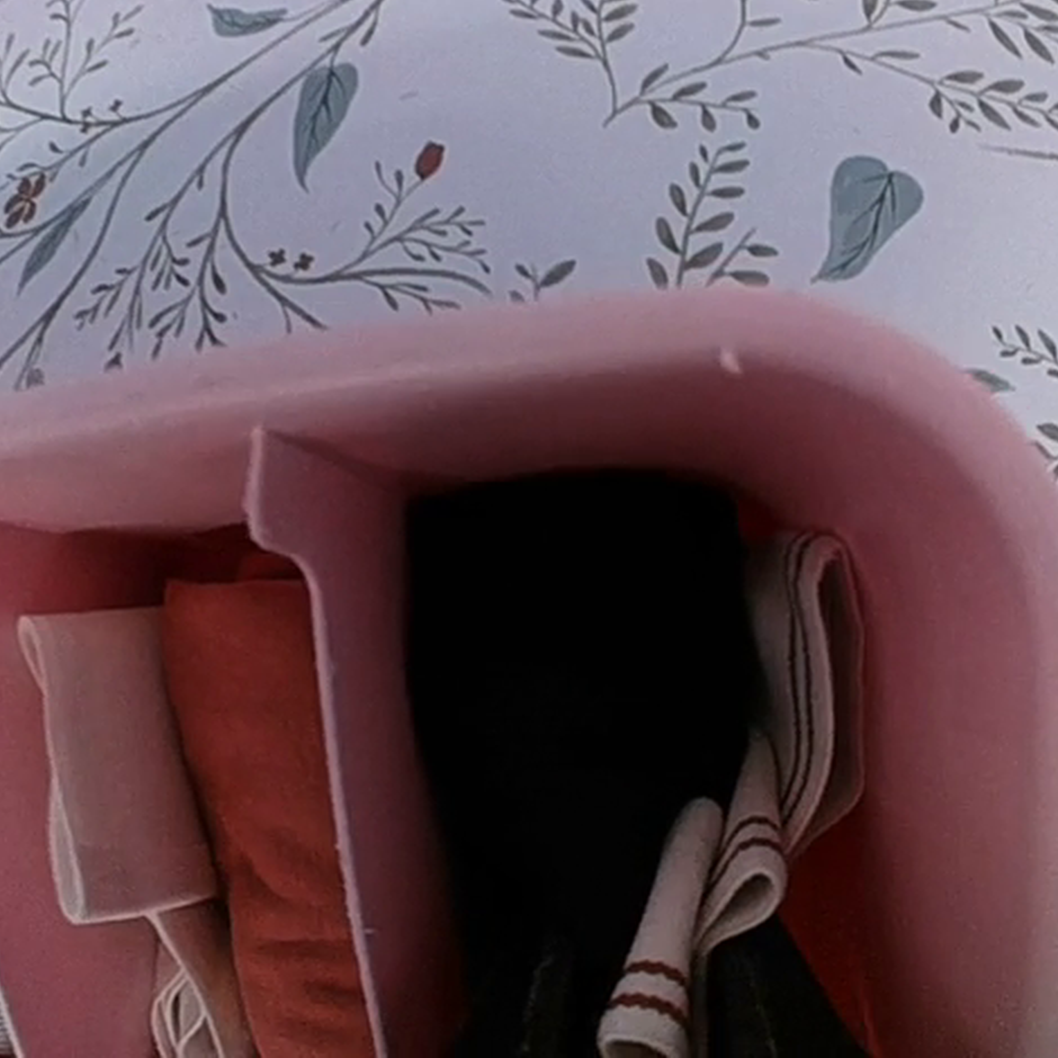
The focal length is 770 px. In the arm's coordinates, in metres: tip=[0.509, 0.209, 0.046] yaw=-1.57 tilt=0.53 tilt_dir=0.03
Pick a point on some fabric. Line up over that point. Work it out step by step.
Fabric: pixel (237, 640)
Where the gripper would land: (647, 821)
Error right in the picture ≈ -0.052 m
Error up in the picture ≈ 0.036 m
Picture right, in the arm's axes = (cos(yaw), sin(yaw)) = (cos(-1.57), sin(-1.57)) = (0.001, -1.000)
Picture up, in the arm's axes = (-sin(yaw), cos(yaw)) = (1.000, 0.001)
Move = error right × picture right + error up × picture up = -0.052 × (0.001, -1.000) + 0.036 × (1.000, 0.001) = (0.036, 0.052) m
New position = tip + move = (0.509, 0.209) + (0.036, 0.052) = (0.545, 0.261) m
Distance to move = √(0.036² + 0.052²) = 0.063 m
Lined up before the move (within 0.02 m)? 0.063 ≥ 0.02, so no
